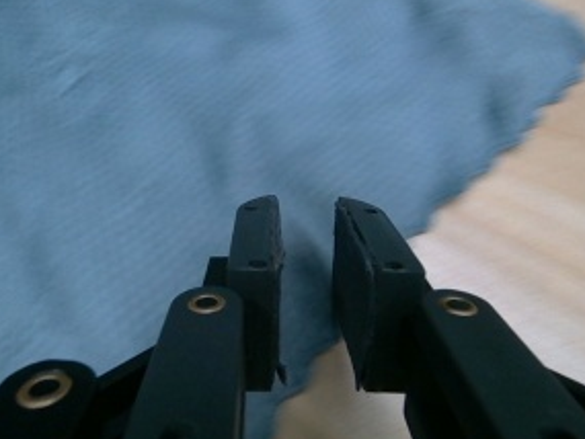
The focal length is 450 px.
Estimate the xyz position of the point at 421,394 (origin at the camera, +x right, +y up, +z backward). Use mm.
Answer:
(20, -27, -70)

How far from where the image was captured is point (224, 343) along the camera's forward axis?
0.197 feet

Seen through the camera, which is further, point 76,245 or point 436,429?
point 76,245

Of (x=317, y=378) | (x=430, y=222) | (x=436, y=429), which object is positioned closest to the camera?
(x=436, y=429)

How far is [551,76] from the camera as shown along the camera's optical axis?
0.154 m

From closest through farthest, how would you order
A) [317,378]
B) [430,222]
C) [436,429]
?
[436,429] → [317,378] → [430,222]

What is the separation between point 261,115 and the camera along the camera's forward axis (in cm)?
13.8

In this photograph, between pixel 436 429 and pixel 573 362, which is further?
pixel 573 362

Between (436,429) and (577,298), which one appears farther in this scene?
(577,298)

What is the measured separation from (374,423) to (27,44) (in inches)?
6.04

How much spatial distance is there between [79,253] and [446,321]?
92 millimetres

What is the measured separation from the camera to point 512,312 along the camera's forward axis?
11.5 cm

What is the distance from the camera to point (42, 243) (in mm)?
114

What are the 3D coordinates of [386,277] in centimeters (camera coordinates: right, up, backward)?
(1.5, -0.9, -7.3)

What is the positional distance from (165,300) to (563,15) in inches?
6.78

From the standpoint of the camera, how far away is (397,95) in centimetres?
14.5

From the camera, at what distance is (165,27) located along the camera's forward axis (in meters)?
0.152

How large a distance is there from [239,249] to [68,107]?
0.288 feet

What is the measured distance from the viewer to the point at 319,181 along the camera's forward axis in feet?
0.423

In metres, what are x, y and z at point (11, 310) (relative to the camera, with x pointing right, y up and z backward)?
(-0.069, -0.023, -0.106)

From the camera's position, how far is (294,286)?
100 millimetres

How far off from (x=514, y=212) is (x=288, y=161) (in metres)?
0.065

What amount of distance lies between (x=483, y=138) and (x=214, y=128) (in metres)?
0.082
